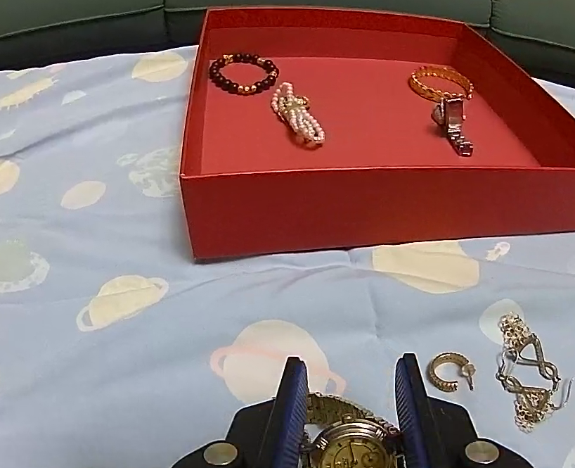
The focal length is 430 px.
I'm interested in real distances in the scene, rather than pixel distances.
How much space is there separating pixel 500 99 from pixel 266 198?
0.245 metres

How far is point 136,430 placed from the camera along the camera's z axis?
5.72 inches

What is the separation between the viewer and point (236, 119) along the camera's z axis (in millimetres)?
292

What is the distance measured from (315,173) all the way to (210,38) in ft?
0.783

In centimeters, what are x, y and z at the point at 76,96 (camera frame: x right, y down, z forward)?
(-18.0, -11.6, 32.3)

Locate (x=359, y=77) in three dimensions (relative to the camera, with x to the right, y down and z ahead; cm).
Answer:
(5.7, -13.3, 34.8)

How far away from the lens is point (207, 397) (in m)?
0.157

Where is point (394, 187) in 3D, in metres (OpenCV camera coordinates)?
(0.046, -0.020, 0.184)

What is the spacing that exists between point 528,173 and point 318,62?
0.774 ft

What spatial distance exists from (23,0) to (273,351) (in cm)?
102.9

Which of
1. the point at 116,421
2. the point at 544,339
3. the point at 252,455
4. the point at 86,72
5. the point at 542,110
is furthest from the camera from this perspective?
the point at 86,72

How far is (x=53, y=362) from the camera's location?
0.162 m

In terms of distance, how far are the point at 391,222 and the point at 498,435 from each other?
0.107 metres

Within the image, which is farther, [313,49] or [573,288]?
[313,49]

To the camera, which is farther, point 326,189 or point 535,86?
point 535,86

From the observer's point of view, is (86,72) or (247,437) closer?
(247,437)

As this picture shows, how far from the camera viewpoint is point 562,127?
24.5cm

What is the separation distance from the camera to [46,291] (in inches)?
7.42

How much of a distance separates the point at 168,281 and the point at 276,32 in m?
0.254

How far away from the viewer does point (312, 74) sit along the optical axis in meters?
0.347

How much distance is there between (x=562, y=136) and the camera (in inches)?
9.72

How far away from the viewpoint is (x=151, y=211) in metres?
0.228

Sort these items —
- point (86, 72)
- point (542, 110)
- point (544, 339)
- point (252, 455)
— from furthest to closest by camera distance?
point (86, 72) > point (542, 110) > point (544, 339) > point (252, 455)
